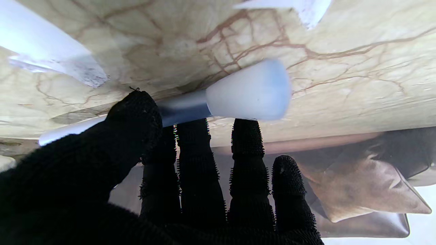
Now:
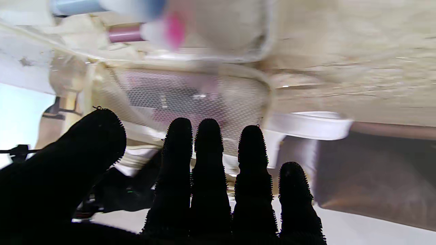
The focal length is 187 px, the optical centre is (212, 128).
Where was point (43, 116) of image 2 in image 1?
out of view
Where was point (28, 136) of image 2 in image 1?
out of view
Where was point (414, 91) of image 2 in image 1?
hidden
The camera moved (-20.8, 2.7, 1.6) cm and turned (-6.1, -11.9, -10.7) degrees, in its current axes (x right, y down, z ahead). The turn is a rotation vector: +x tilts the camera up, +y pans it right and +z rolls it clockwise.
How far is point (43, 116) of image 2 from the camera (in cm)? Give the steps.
Match in image 1: out of view, so can't triangulate
Estimated depth ≈ 83.9 cm
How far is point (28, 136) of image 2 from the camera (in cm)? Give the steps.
Match in image 1: out of view, so can't triangulate
Estimated depth ≈ 83.0 cm
